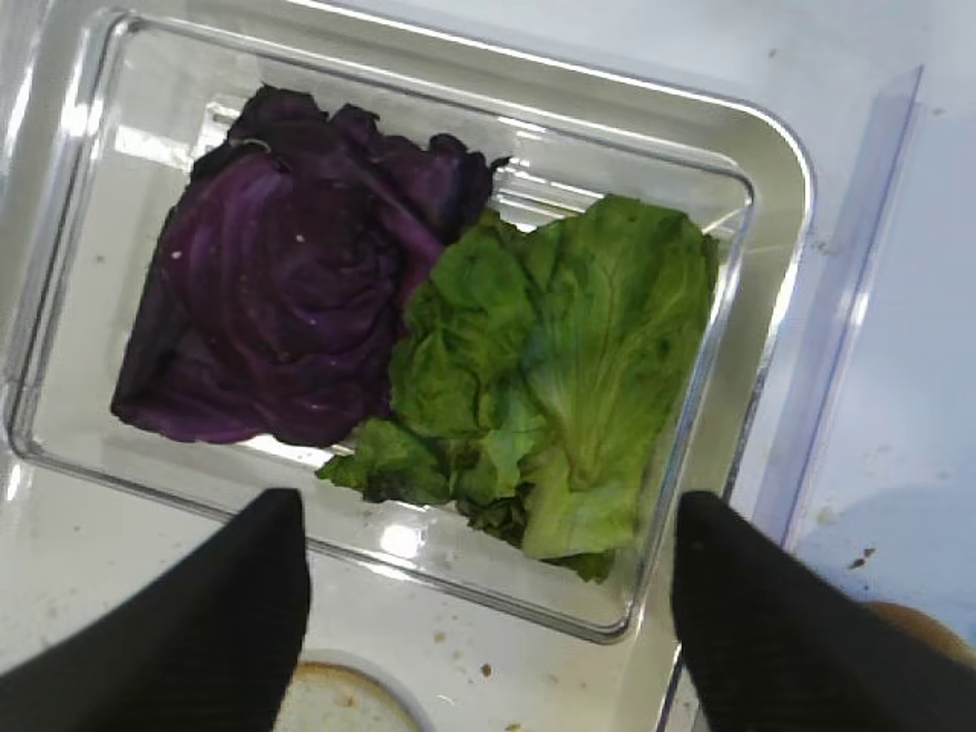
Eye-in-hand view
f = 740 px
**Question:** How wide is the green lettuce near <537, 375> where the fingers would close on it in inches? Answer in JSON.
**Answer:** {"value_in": 3.3}

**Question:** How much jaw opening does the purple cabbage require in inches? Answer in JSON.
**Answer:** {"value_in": 3.4}

